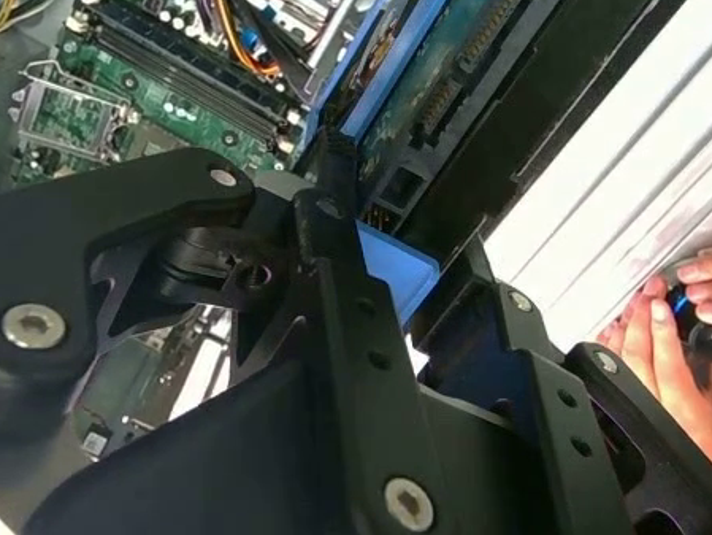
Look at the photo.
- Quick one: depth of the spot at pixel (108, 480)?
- 6.2 cm from the camera.
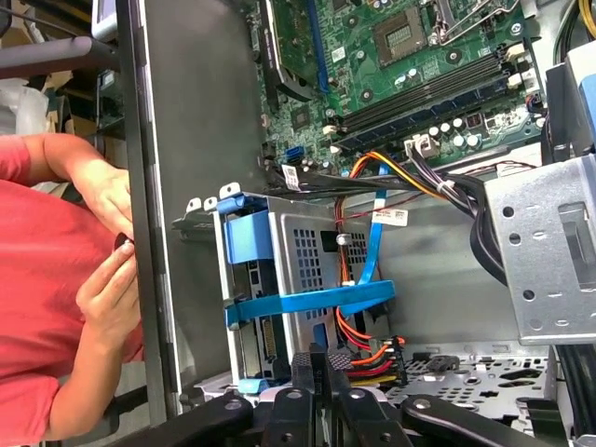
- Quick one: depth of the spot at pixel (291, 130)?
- 37.9 cm from the camera.
